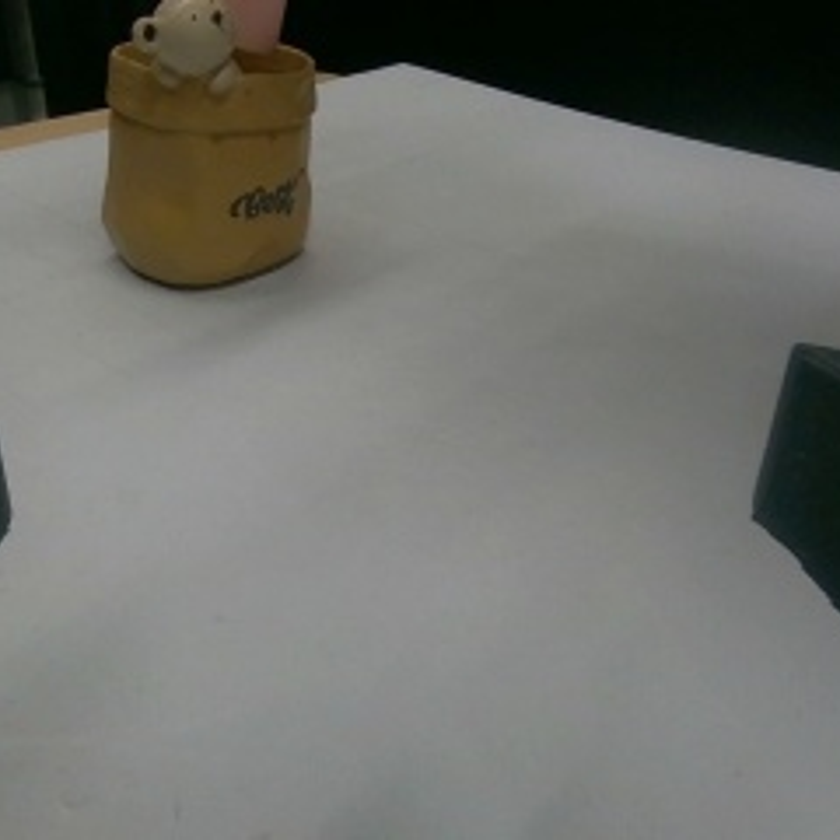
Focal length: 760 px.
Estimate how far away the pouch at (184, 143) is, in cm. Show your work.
Physical span ≈ 7.6 cm
Opposite edges: (108, 141), (311, 147)
Span in pixels = √((311 − 108)² + (147 − 141)²) = 203 px
Depth = focal length × physical span / span in pixels = 760 × 7.6 / 203 = 28.5 cm
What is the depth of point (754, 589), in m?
0.19
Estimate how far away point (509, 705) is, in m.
0.16
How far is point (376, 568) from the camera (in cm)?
18.6
